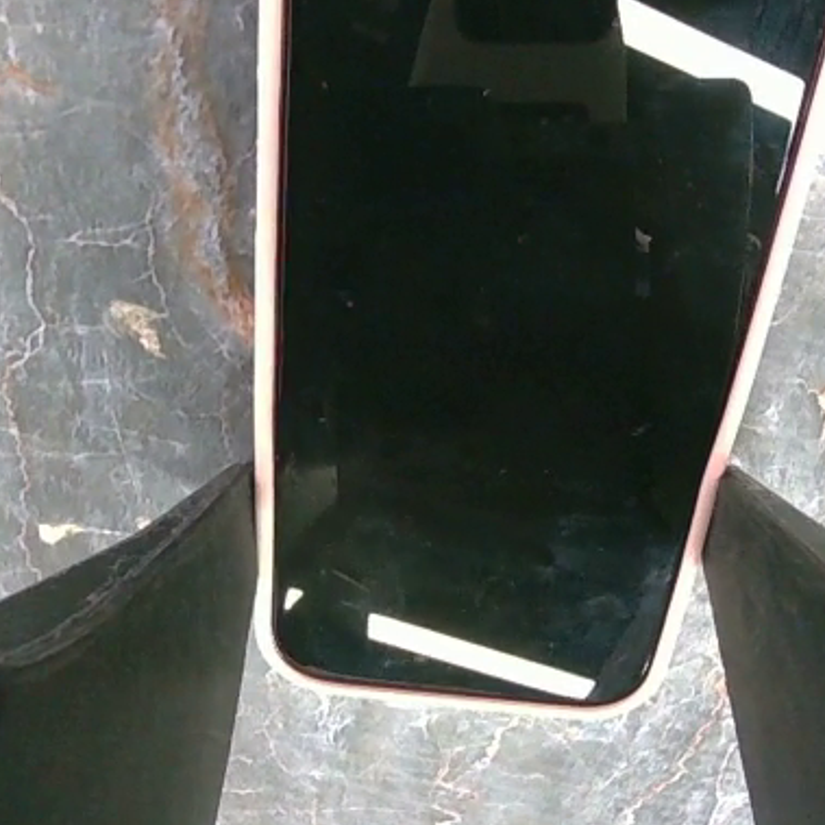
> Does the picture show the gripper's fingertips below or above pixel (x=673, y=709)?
Above.
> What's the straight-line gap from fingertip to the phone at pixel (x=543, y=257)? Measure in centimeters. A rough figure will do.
5 cm.
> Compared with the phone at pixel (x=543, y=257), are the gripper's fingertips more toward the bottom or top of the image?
Bottom.
